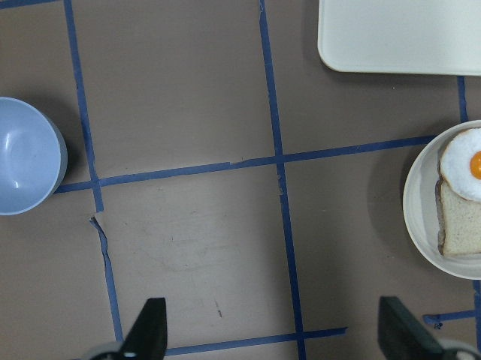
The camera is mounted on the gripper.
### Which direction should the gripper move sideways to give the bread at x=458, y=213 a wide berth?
Left

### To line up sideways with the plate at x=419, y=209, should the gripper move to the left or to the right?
Right

